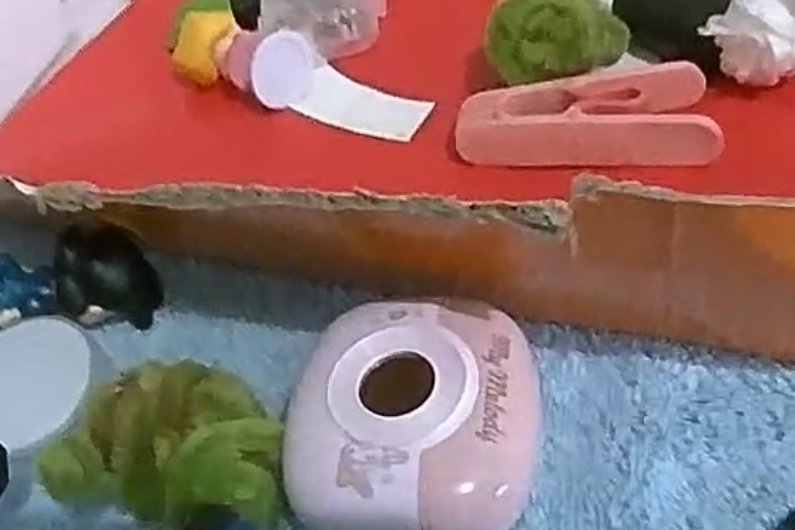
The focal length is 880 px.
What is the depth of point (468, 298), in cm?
17.7
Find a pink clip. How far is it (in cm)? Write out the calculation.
Position in the image: (586, 133)
Edges: (454, 125), (702, 113)
Size in the image = √((702 - 454)² + (125 - 113)²) = 248 px
Real size ≈ 5.7 cm
Distance from the camera = focal length × real size / size in the image = 880 × 5.7 / 248 = 20.2 cm
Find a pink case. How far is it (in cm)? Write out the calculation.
Position in the image: (415, 446)
Edges: (286, 422), (540, 439)
Size in the image = √((540 - 286)² + (439 - 422)²) = 255 px
Real size ≈ 4.4 cm
Distance from the camera = focal length × real size / size in the image = 880 × 4.4 / 255 = 15.2 cm
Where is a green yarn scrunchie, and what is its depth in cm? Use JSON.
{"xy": [165, 453], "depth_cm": 14.4}
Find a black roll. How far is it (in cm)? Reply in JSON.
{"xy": [693, 12], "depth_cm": 21.6}
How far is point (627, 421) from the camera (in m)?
0.166
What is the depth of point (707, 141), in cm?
19.1
